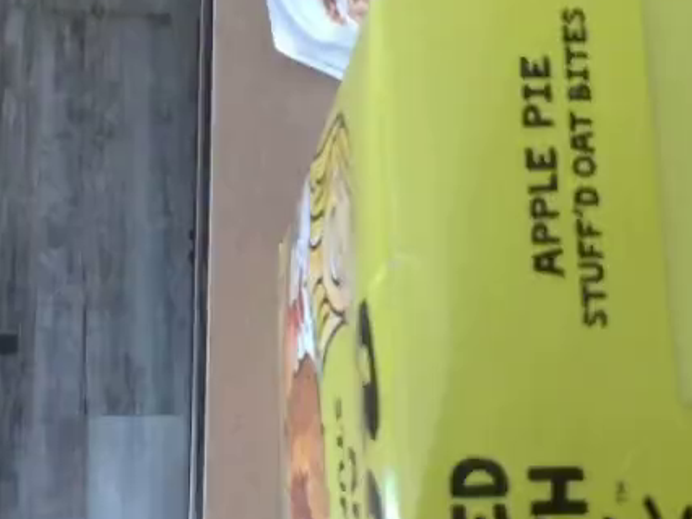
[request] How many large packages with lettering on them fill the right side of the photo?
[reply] There is one large package with lettering on the right side.
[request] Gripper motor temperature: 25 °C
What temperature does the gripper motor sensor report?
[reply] 25 °C
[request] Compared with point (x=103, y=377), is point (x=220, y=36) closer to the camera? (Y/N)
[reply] Y
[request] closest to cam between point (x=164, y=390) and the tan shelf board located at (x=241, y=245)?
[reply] The tan shelf board located at (x=241, y=245)
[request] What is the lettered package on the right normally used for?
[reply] It is normally used for holding and selling food.
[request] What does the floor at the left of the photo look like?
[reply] The floor is grey with a wood-plank look.
